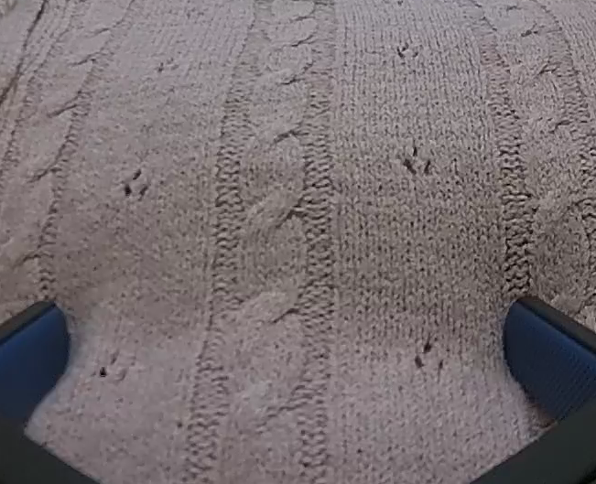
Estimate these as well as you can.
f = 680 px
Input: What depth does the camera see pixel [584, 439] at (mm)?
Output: Somewhere near 69 millimetres.
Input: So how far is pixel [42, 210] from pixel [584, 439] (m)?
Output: My estimate is 0.136 metres.
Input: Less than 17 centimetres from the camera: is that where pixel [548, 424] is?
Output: Yep
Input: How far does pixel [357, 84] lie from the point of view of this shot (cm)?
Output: Estimated at 18.6 centimetres.
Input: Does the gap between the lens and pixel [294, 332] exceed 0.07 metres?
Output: Yep
